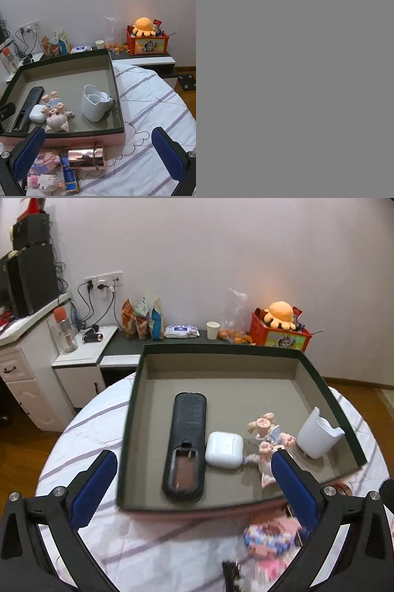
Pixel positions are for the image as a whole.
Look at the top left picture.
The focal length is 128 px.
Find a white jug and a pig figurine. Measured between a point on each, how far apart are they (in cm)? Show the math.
White jug: at (95, 104), depth ~ 21.0 cm
Pig figurine: at (56, 116), depth ~ 22.2 cm
Gap in the image plane ~ 7.4 cm
Depth gap = 22.2 - 21.0 = 1.2 cm
Distance = sqrt(gap in the image plane**2 + depth gap**2) = sqrt(7.4**2 + 1.2**2) = 7.5 cm
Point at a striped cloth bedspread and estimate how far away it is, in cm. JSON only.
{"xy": [151, 95], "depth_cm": 26.6}
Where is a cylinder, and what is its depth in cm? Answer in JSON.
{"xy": [85, 159], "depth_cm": 16.0}
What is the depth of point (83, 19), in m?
0.97
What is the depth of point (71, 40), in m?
1.11
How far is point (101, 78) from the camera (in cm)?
32.8
